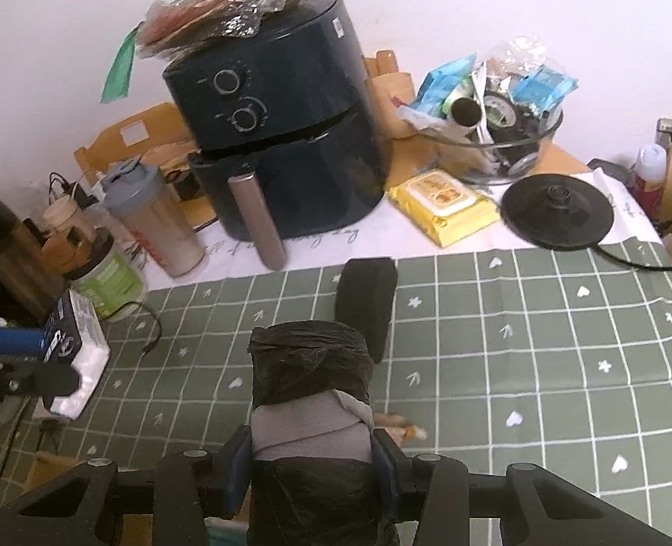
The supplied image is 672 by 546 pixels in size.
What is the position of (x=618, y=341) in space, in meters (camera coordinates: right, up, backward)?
(0.284, -0.058, -0.367)

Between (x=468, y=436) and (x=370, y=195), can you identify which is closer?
(x=468, y=436)

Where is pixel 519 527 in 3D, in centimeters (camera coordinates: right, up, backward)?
(3.4, -4.4, -6.4)

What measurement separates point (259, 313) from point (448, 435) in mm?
279

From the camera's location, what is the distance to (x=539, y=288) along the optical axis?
1.449 ft

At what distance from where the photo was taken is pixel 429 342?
43.3 centimetres

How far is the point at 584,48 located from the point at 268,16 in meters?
0.578

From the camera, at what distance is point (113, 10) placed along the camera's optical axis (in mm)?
727

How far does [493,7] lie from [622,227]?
1.496 feet

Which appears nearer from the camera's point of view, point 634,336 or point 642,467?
point 642,467

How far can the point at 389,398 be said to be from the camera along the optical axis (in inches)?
15.78

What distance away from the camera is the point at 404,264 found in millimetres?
523

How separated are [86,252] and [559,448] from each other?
2.011 ft

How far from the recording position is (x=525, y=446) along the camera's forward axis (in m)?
0.328

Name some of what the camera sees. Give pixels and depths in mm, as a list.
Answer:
- shaker bottle (156,213): 544 mm
- yellow wipes pack (440,205): 525 mm
- dark air fryer (276,128): 518 mm
- black plastic roll (308,366): 128 mm

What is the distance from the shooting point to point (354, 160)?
0.548 metres

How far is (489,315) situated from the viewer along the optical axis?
1.432ft
